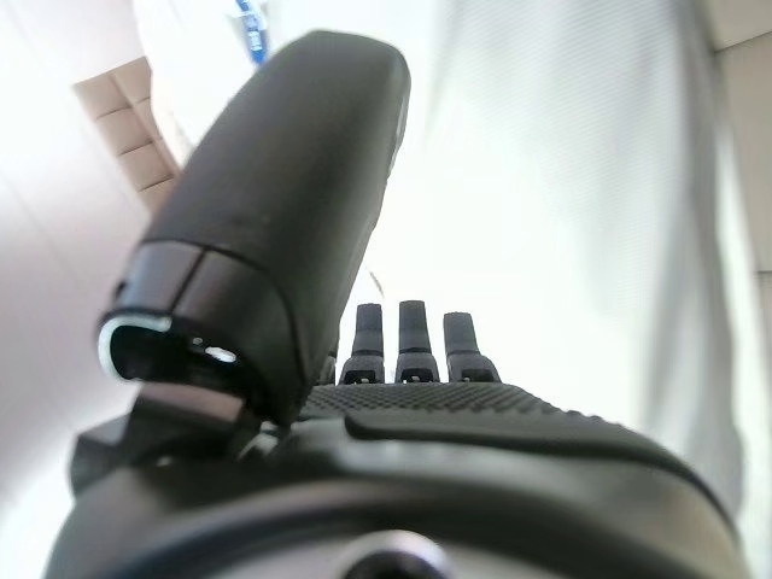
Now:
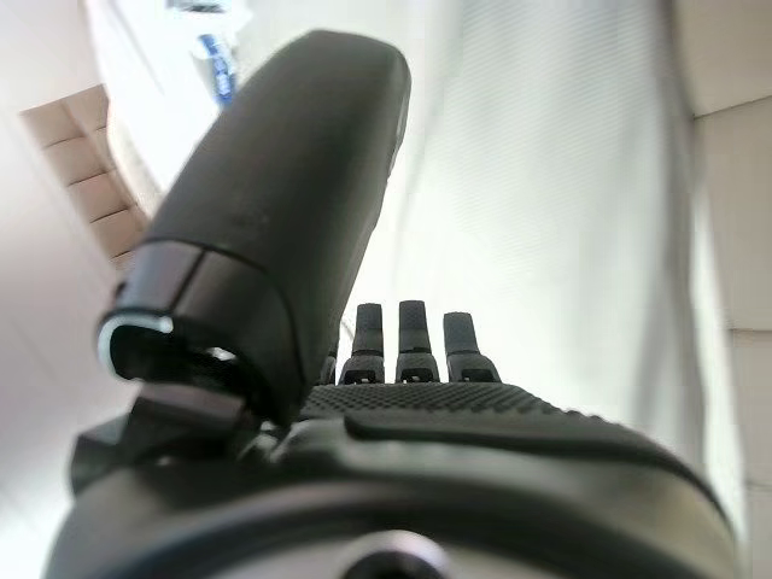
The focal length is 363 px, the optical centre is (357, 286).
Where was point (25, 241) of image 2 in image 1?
[83, 208]
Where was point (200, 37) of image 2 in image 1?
out of view
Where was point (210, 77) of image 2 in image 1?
[243, 34]
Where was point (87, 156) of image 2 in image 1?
[134, 126]
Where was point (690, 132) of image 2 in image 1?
[711, 65]
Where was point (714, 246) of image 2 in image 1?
[738, 184]
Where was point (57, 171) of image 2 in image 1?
[108, 142]
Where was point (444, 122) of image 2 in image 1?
[461, 61]
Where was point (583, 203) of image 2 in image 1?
[596, 135]
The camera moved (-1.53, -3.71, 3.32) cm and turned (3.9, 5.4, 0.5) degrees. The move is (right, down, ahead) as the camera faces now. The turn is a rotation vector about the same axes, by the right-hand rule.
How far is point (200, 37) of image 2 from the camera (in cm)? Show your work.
Same point in image 1: out of view, so can't triangulate
Estimated depth: about 48.3 cm
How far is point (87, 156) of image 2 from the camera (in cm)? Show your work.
Same point in image 1: (134, 126)
Lens distortion: small
Without the rotation = (134, 126) rotated by (-3.9, -5.4, -0.5) degrees = (90, 148)
Shift in y = 148 - 156 = -8 px, too small to triangulate
Estimated depth: about 132.1 cm
